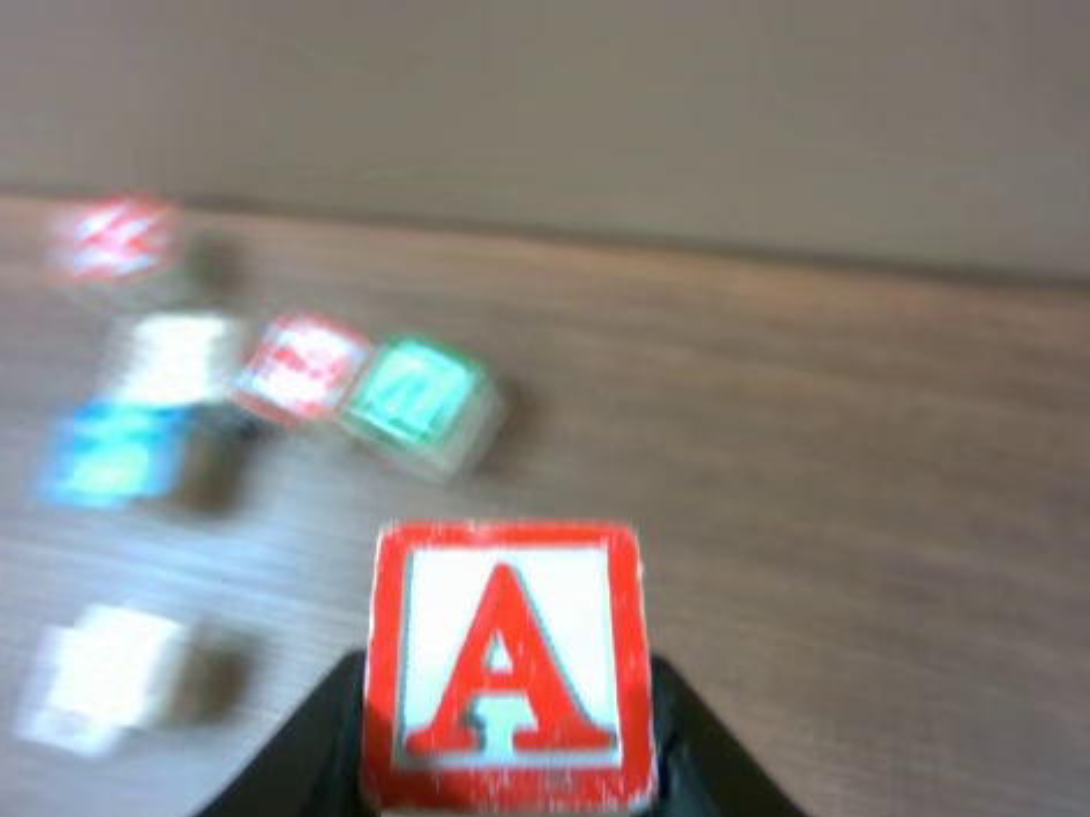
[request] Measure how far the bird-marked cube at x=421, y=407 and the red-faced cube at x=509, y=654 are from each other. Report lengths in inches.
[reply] 5.9 inches
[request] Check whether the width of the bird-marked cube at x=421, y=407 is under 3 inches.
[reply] Yes
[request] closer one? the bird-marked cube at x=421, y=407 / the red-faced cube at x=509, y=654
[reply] The red-faced cube
